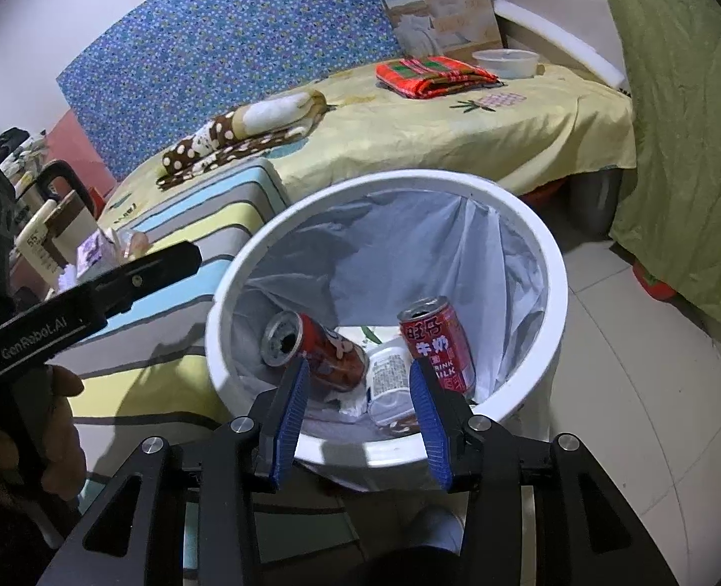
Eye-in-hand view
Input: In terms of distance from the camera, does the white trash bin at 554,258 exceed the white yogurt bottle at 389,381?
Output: no
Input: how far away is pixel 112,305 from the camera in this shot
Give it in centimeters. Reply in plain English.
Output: The range from the camera to pixel 112,305 is 9 centimeters.
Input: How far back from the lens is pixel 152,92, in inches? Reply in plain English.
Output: In camera coordinates, pixel 152,92 has a depth of 39 inches.
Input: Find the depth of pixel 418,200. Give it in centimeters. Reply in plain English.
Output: The depth of pixel 418,200 is 26 centimeters.
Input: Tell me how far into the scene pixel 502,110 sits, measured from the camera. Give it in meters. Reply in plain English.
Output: The range from the camera to pixel 502,110 is 0.51 meters.
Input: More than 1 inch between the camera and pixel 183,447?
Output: yes
